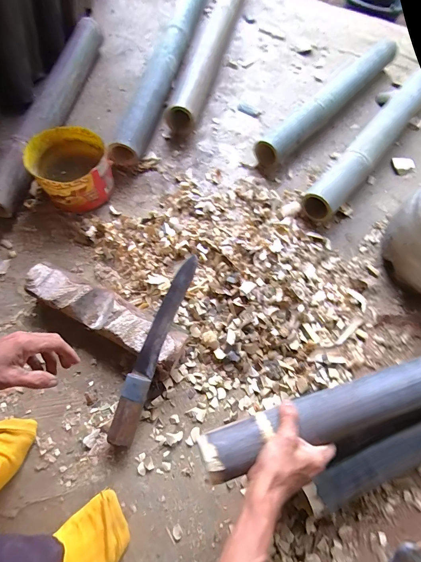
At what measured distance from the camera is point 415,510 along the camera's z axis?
47.8 centimetres

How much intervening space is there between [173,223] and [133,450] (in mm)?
433

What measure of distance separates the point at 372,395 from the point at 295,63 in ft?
2.850

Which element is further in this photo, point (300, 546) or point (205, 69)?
point (205, 69)

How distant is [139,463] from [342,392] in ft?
1.101

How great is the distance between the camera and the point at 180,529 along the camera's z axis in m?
0.459

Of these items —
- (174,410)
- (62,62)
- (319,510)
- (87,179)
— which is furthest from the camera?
(62,62)

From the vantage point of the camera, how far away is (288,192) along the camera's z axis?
70.9cm

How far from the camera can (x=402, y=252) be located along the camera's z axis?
0.572 metres

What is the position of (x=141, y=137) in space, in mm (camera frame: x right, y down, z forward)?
(-160, -331, 703)

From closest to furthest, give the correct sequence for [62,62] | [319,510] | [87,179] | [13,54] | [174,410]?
[319,510], [174,410], [87,179], [62,62], [13,54]

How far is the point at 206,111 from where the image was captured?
30.16 inches

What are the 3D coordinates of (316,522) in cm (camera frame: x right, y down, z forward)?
(16.4, 37.1, 46.9)

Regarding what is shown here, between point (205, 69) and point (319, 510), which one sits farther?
point (205, 69)

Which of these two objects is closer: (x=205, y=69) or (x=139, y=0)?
(x=205, y=69)

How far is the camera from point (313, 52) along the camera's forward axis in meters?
0.865

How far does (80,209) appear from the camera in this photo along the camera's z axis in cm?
66.0

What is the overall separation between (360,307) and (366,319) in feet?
0.079

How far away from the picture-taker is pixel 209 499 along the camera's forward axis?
1.568 ft

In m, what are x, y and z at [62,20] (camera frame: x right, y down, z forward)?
(-0.360, -0.633, 0.741)

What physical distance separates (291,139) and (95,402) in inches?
26.90

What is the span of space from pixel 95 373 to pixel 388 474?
49.0cm

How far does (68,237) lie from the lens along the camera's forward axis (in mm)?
642
